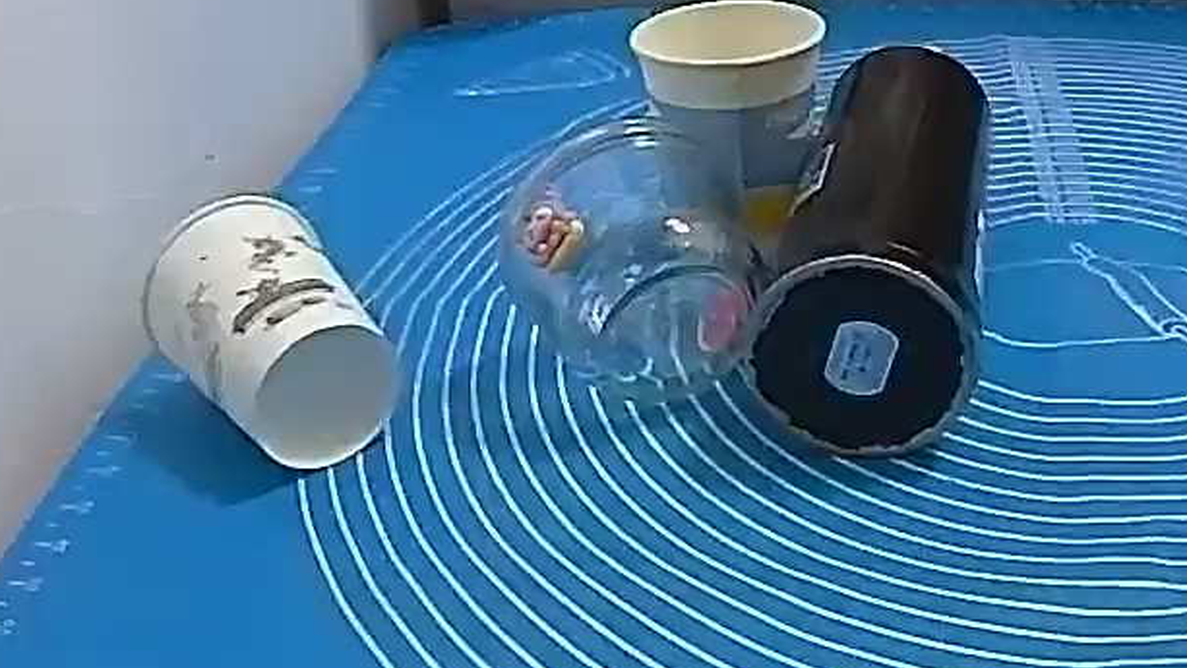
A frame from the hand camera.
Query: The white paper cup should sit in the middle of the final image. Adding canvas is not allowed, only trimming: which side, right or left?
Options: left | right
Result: right
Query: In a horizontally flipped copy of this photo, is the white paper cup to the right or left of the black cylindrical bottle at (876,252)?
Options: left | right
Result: right
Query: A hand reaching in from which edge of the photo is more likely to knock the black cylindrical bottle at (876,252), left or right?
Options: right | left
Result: right
